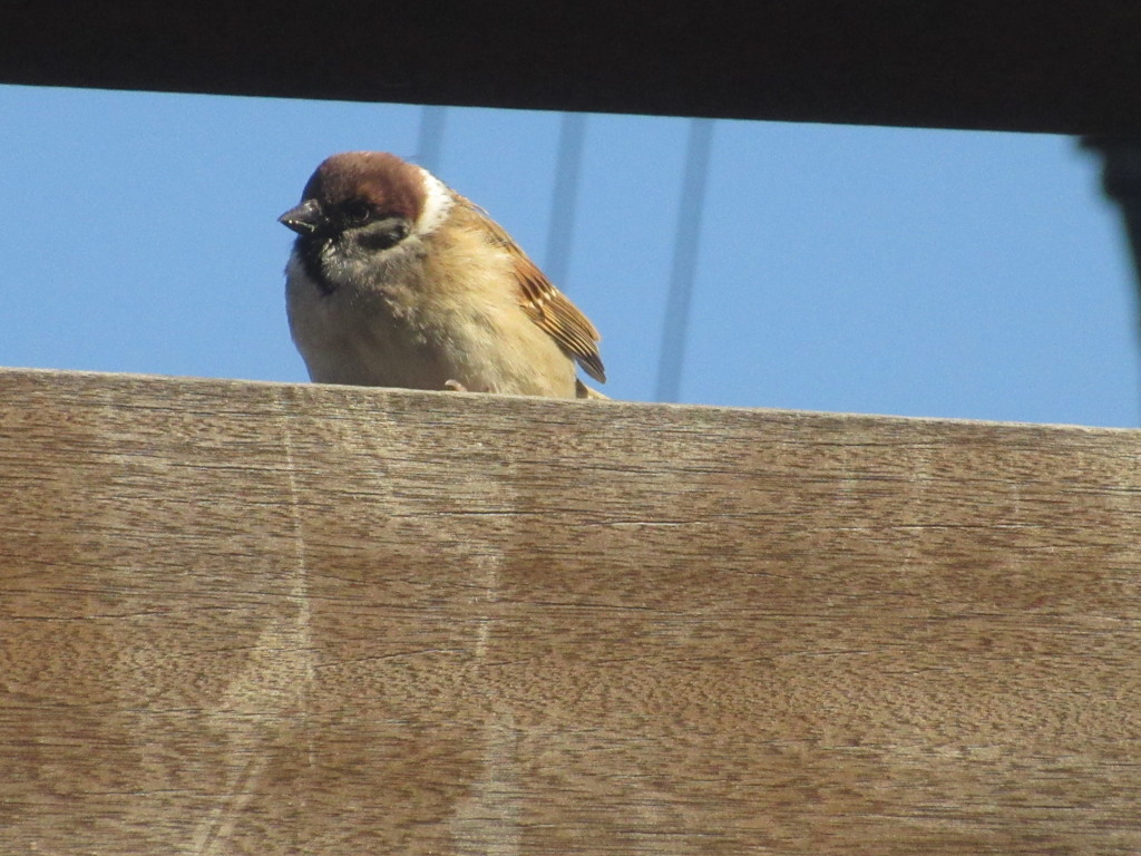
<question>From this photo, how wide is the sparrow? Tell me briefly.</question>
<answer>Something like 56 mm.</answer>
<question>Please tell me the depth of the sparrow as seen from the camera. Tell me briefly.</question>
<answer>It's about 590 mm away.</answer>
